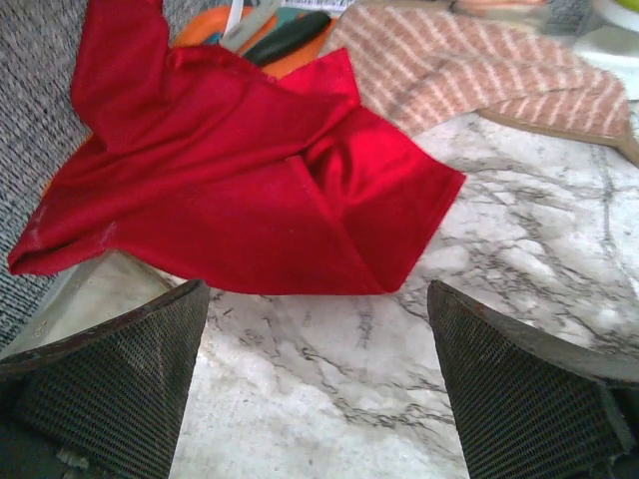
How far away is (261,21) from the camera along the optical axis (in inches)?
16.12

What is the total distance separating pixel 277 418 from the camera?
221mm

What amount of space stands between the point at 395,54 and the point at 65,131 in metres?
0.28

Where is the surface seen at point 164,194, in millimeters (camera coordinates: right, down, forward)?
(-104, -31, 261)

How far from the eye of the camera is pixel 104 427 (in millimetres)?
82

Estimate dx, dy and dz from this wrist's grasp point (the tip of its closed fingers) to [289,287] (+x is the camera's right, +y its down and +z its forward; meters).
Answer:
(-0.012, 0.010, 0.087)

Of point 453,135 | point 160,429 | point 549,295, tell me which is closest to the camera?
point 160,429

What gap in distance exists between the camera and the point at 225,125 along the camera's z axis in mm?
327

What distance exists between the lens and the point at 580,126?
301mm

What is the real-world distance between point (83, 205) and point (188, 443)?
6.69 inches

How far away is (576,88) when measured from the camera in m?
0.29

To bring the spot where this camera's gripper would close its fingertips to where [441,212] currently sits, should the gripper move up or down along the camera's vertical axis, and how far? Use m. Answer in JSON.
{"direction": "up", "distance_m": 0.039}

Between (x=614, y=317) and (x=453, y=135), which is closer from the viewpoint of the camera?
(x=614, y=317)

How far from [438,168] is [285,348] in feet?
0.58

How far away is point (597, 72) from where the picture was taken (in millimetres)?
282

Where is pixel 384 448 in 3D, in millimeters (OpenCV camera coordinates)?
(35, 111, 208)

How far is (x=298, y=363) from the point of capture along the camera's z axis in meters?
0.24

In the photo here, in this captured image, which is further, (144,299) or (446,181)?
(446,181)

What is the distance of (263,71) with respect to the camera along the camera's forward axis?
385 mm

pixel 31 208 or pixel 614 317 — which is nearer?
pixel 614 317

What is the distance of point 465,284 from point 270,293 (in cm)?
12.6

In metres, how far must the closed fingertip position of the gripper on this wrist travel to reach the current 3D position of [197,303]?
0.04

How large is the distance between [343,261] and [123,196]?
0.526 ft

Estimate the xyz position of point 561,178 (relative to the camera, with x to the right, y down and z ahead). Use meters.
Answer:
(0.182, -0.047, 0.290)

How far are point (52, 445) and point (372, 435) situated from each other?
0.581 feet

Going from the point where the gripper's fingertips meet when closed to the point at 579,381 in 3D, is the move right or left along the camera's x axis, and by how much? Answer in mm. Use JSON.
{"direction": "right", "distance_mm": 48}

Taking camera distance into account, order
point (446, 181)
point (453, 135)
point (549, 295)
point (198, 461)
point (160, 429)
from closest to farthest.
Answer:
point (160, 429) < point (198, 461) < point (549, 295) < point (446, 181) < point (453, 135)
